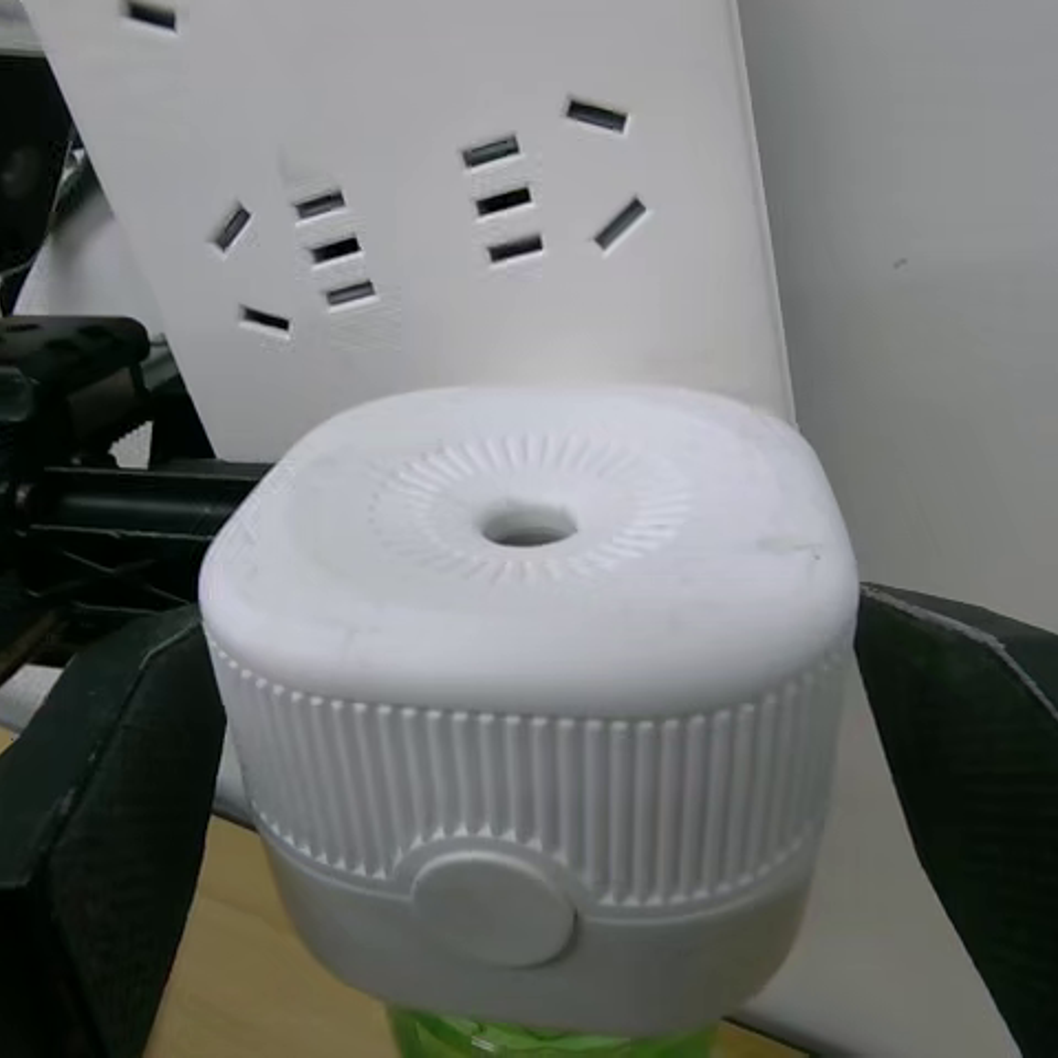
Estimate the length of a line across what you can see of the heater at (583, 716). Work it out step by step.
Real size: about 5.4 cm
Endpoints: (228, 716), (840, 716)
Apparent size = 840 - 228 = 612 px
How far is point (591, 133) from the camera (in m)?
0.100
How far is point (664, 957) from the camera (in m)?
0.073
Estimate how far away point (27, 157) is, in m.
0.136
